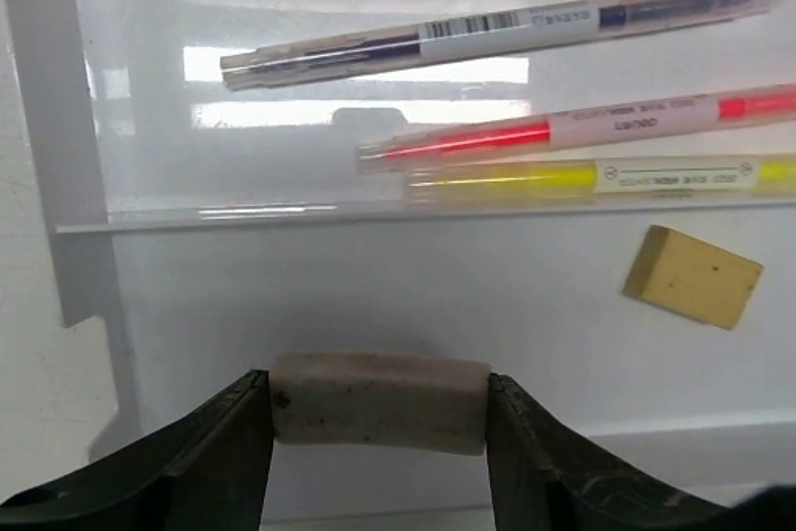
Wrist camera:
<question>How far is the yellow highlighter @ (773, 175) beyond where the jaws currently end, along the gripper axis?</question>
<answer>Approx. 6.4 cm.</answer>
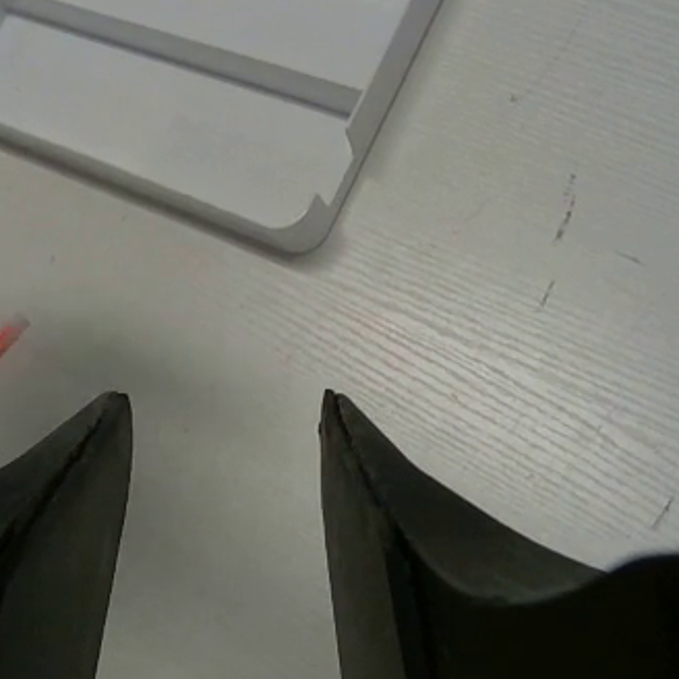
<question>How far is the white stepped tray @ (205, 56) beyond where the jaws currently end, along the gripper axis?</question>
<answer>Approx. 31.1 cm.</answer>
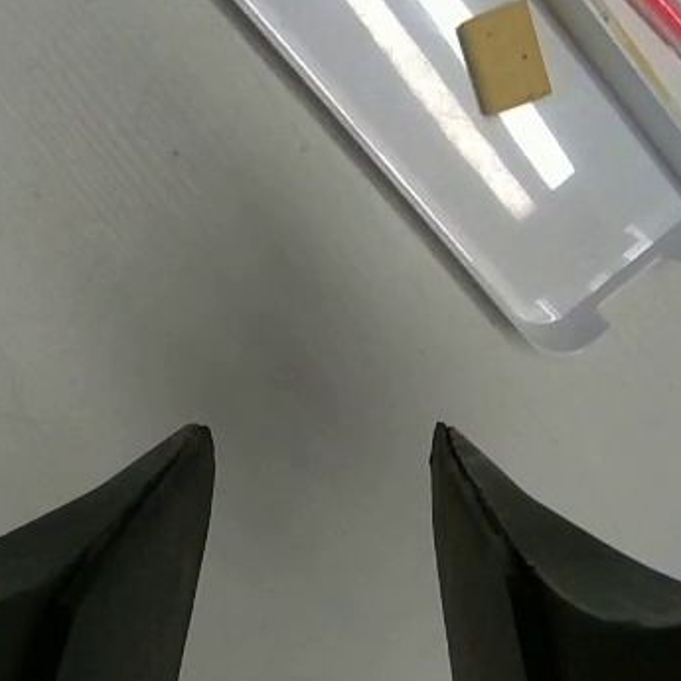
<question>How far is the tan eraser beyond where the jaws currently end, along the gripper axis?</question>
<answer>Approx. 16.2 cm.</answer>
